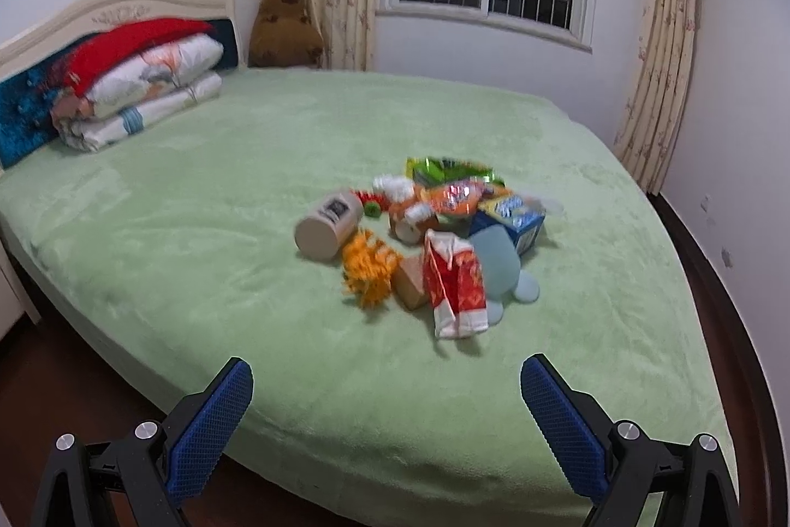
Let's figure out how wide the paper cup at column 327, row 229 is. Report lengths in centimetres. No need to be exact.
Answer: Approx. 5 cm.
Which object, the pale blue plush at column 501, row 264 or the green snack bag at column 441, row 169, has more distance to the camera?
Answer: The green snack bag.
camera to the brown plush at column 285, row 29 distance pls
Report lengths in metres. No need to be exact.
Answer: Approx. 1.84 m.
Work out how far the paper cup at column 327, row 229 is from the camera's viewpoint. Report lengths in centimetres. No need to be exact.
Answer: Approx. 30 cm.
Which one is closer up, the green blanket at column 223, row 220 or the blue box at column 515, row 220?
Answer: The blue box.
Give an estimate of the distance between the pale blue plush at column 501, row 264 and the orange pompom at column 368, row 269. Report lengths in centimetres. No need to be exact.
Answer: Approx. 11 cm.
